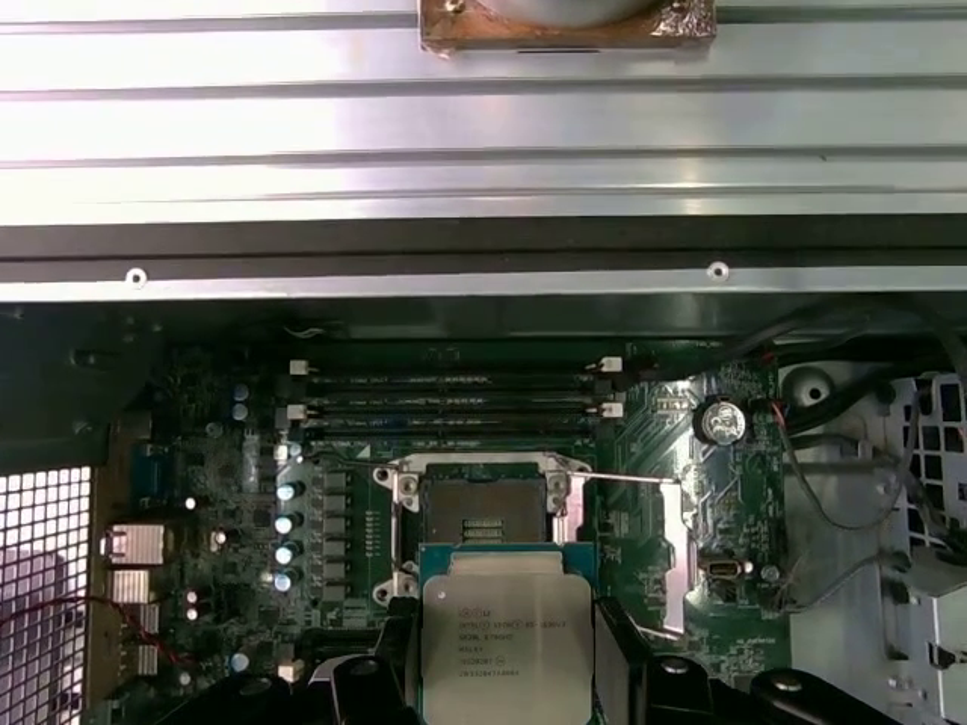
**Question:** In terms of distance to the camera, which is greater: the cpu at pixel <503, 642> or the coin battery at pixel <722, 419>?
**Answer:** coin battery

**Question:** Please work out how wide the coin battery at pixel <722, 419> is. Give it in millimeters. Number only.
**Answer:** 24

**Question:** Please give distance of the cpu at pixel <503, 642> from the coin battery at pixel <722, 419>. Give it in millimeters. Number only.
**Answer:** 178

